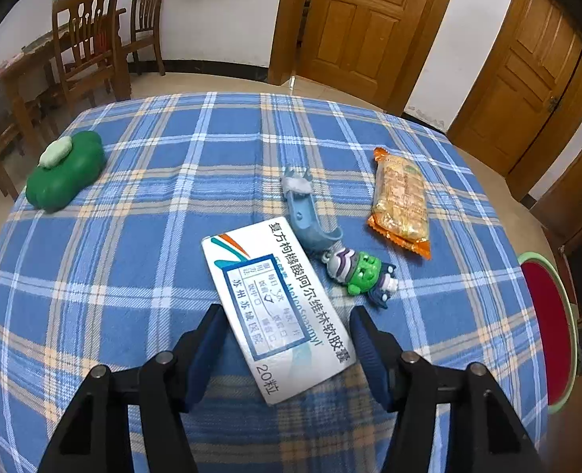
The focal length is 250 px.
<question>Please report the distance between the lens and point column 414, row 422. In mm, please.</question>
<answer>approx. 42 millimeters</answer>
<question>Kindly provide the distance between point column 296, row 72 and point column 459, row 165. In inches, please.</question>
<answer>approx. 76.3 inches</answer>
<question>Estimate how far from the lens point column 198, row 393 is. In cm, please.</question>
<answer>approx. 6.6 centimeters</answer>
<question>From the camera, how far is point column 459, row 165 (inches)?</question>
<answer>approx. 10.5 inches</answer>
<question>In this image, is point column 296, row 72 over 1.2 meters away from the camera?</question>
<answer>yes</answer>
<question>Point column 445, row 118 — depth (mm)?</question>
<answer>approx. 1308 millimeters</answer>
